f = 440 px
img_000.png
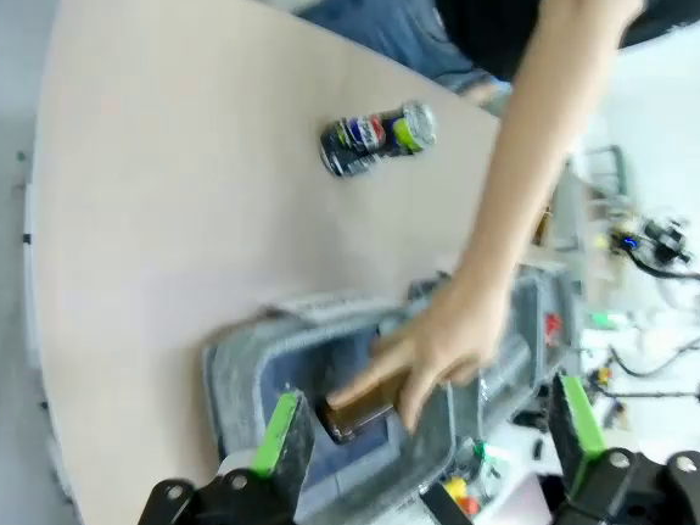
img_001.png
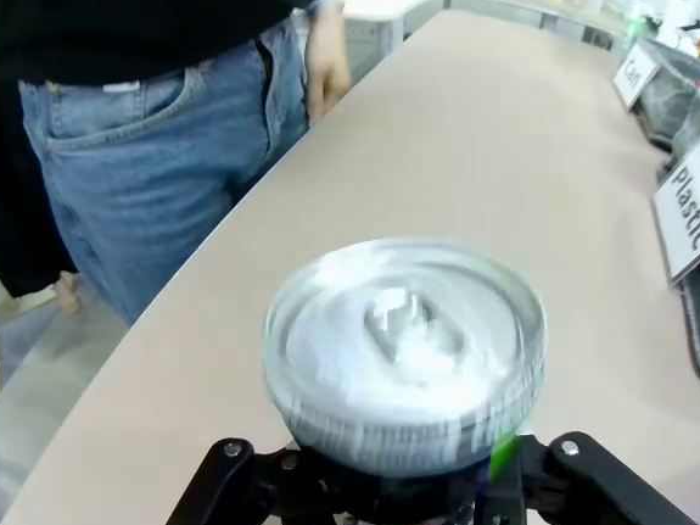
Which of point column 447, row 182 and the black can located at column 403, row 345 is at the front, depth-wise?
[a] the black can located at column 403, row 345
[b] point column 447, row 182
[a] the black can located at column 403, row 345
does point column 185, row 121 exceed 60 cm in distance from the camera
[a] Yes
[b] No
[b] No
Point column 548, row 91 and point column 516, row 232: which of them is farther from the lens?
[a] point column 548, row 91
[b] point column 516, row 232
[a] point column 548, row 91
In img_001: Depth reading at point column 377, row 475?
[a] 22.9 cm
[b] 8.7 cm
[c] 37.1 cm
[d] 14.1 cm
[b] 8.7 cm
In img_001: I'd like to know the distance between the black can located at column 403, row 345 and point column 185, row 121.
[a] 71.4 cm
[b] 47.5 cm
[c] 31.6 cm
[c] 31.6 cm
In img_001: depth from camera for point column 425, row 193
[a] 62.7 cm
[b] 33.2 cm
[b] 33.2 cm
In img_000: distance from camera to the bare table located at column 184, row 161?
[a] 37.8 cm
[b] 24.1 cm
[a] 37.8 cm
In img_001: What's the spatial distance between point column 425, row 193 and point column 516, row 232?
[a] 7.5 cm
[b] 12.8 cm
[a] 7.5 cm
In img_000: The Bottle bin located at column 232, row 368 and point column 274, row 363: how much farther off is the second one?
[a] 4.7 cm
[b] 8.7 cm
[b] 8.7 cm
